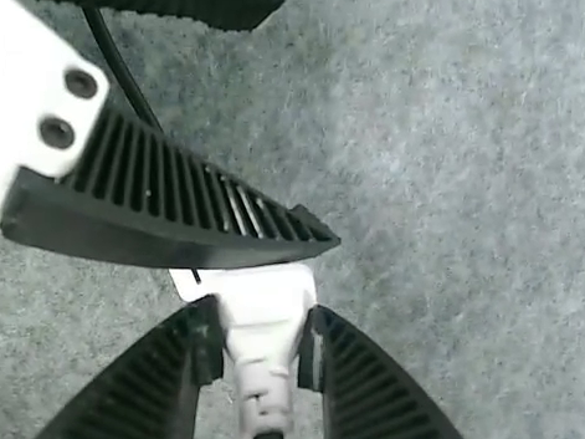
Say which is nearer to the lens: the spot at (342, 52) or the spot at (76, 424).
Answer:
the spot at (76, 424)
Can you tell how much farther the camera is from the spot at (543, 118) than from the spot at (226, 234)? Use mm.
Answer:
144 mm
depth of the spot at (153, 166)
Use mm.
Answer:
103 mm
